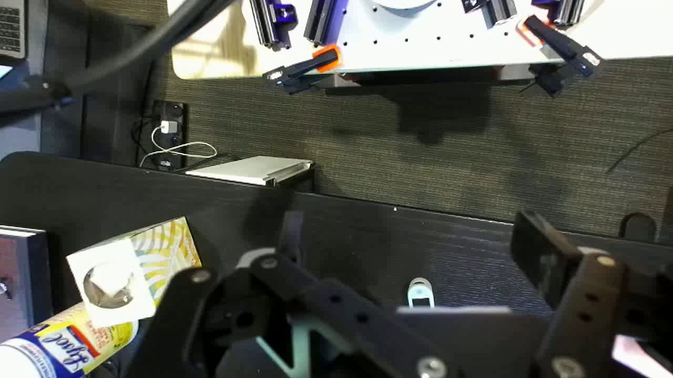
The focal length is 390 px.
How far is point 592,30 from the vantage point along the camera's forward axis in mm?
471

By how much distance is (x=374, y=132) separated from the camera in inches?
52.27

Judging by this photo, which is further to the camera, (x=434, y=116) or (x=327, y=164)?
(x=327, y=164)

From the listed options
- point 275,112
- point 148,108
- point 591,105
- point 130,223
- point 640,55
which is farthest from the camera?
point 148,108

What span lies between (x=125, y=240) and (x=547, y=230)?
53.7cm

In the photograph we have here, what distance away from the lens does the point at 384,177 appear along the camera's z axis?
134.9 cm

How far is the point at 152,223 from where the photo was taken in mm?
668

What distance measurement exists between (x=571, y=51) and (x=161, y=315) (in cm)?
51.8

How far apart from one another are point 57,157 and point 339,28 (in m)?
0.55

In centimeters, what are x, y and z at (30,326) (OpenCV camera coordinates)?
(-54.7, 24.2, 68.6)

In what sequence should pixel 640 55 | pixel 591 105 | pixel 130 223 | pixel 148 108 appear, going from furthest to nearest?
pixel 148 108, pixel 591 105, pixel 130 223, pixel 640 55

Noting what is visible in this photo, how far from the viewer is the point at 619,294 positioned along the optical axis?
0.310 feet

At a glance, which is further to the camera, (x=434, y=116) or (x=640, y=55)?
(x=434, y=116)

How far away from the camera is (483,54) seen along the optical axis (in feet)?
1.64

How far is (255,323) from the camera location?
0.377ft

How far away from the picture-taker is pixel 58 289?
729mm

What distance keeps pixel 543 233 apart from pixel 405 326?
0.277 feet

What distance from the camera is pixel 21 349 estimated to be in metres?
0.53

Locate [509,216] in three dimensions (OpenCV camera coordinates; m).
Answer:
(0.562, 0.084, 1.273)

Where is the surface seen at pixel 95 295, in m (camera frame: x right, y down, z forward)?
(-0.347, 0.151, 0.552)

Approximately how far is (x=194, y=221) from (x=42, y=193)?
0.31 m

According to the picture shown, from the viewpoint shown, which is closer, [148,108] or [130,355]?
[130,355]

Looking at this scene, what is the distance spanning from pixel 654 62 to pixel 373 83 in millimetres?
800
